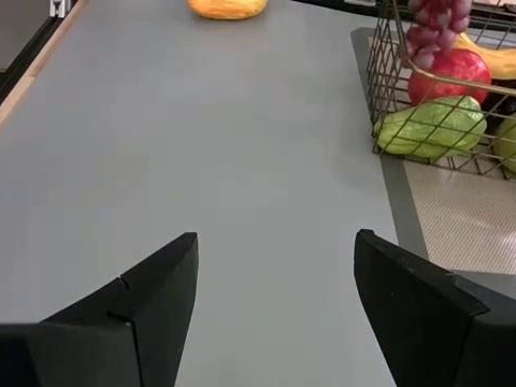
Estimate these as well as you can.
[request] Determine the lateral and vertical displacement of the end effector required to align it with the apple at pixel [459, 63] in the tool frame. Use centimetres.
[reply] Move the gripper 20.3 centimetres to the right and 5.2 centimetres up.
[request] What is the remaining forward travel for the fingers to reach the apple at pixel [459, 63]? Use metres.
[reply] The apple at pixel [459, 63]: 0.283 metres.
